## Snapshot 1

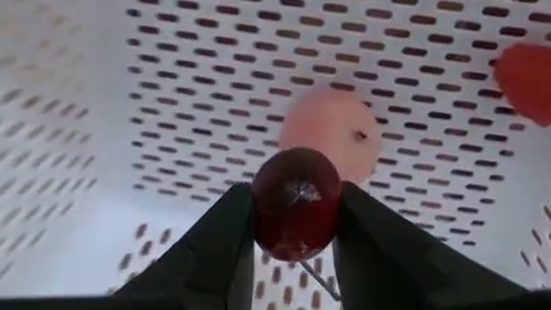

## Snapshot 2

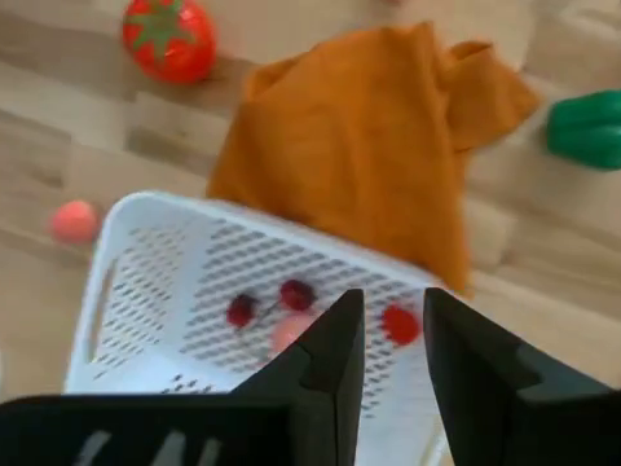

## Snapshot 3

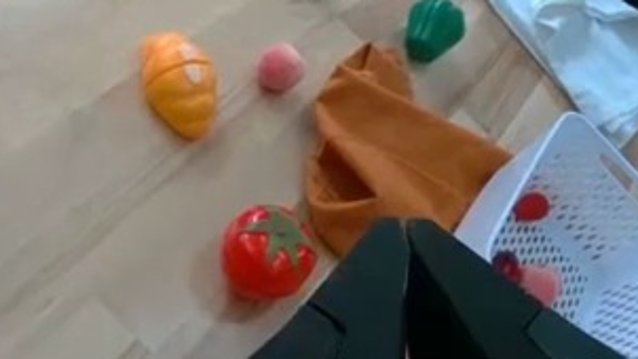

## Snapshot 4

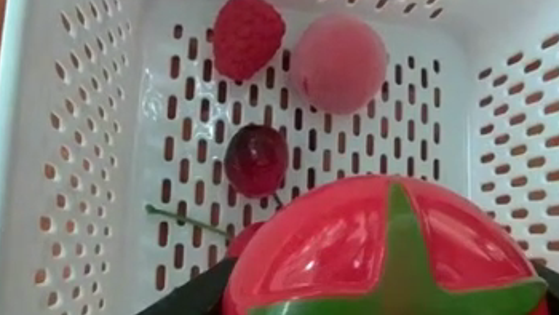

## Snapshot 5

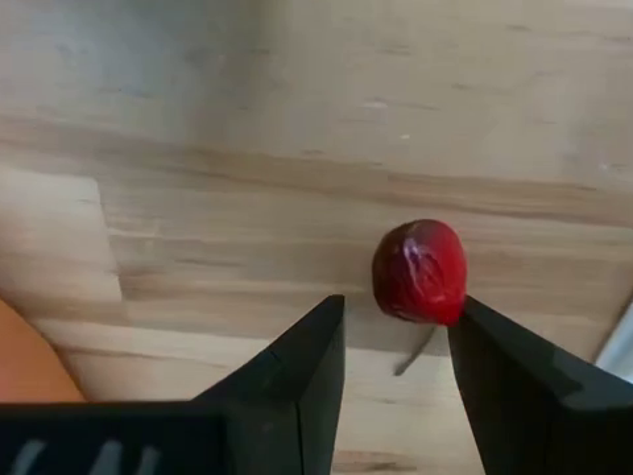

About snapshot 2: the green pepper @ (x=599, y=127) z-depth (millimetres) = 215
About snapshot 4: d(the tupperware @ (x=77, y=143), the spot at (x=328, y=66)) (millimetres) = 84
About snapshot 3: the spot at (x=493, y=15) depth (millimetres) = 659
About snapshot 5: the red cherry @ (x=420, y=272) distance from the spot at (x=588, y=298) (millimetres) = 50
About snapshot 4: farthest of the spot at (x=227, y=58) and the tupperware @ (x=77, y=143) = spot at (x=227, y=58)
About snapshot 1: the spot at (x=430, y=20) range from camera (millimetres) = 153
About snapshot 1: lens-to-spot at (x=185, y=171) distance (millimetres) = 194
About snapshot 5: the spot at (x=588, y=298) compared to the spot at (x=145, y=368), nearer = spot at (x=588, y=298)
